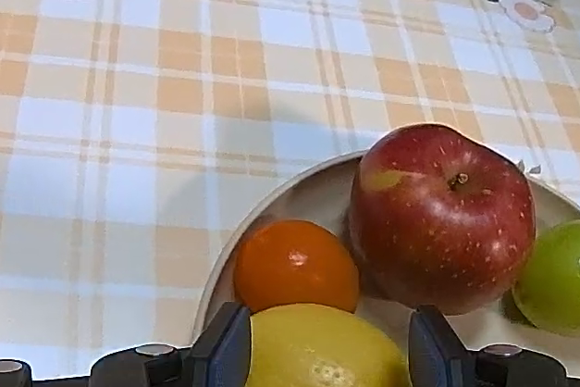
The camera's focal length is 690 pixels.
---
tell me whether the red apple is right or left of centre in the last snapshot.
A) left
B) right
B
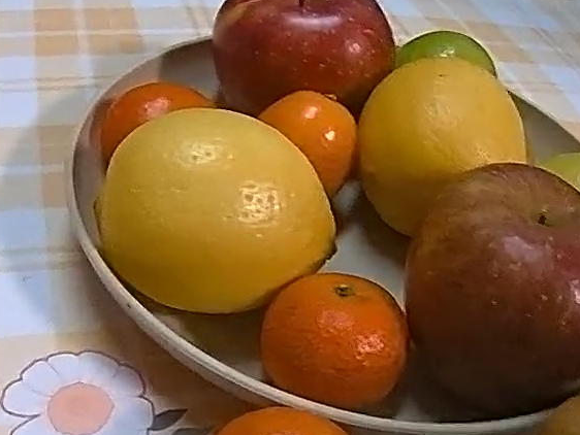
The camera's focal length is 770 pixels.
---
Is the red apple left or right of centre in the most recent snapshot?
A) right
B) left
A
